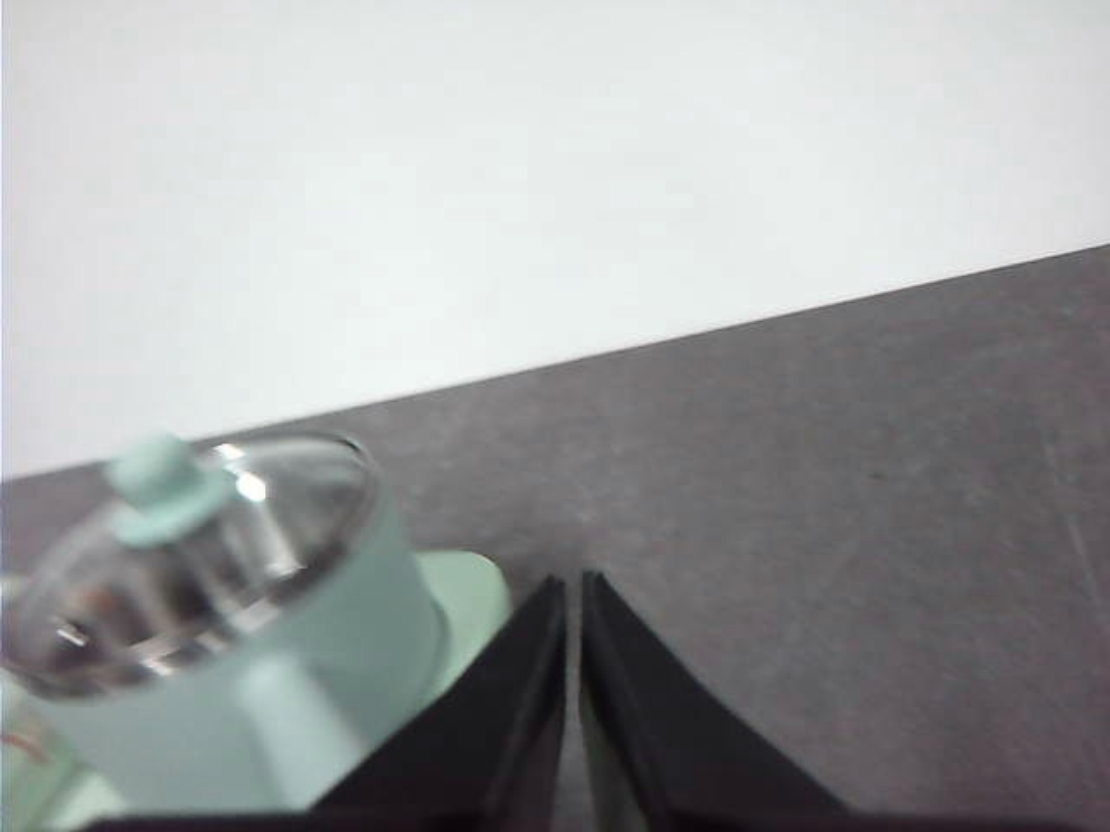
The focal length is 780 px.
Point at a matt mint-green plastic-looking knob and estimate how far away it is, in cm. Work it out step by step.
Pixel: (170, 493)
Endpoints: (134, 447), (190, 531)
Span in pixels = √((190 - 134)² + (531 - 447)²) = 101 px
Actual span ≈ 4.2 cm
Distance = focal length · actual span / span in pixels = 780 · 4.2 / 101 = 32.4 cm
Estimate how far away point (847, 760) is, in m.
0.319
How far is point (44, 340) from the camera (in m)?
0.873
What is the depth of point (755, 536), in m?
0.462
